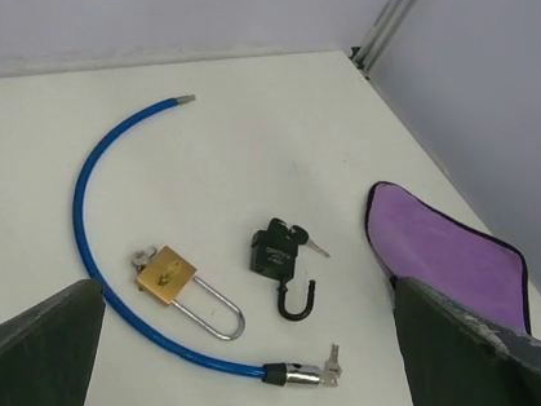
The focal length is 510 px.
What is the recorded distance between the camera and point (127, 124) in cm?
66.1

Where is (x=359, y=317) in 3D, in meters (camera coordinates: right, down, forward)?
(0.110, 0.142, 0.624)

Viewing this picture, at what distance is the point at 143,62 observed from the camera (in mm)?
748

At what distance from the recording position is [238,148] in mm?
721

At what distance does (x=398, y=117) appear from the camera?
1.015m

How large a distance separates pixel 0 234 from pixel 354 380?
1.365 ft

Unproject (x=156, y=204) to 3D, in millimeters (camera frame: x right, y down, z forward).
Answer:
(-138, 3, 608)

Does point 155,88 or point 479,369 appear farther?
point 155,88

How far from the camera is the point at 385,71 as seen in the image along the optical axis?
101.1 centimetres

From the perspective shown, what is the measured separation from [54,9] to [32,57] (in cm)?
7.6

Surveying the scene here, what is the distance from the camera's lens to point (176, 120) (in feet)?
2.319

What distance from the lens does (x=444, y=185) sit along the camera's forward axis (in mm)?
851

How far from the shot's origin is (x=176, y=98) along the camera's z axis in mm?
719

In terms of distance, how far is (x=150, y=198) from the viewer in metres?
0.612

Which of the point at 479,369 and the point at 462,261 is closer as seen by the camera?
the point at 479,369

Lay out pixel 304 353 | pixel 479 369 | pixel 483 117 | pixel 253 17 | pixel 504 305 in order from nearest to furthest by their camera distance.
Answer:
pixel 479 369, pixel 304 353, pixel 504 305, pixel 253 17, pixel 483 117

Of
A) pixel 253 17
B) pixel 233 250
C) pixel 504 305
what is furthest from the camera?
pixel 253 17

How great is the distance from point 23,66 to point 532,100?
74.6 centimetres

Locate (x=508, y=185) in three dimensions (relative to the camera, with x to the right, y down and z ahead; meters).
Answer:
(0.401, -0.029, 0.863)

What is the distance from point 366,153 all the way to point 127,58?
0.395 meters

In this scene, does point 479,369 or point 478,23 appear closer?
point 479,369

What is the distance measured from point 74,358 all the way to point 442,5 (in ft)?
3.010

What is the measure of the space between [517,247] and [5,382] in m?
0.916
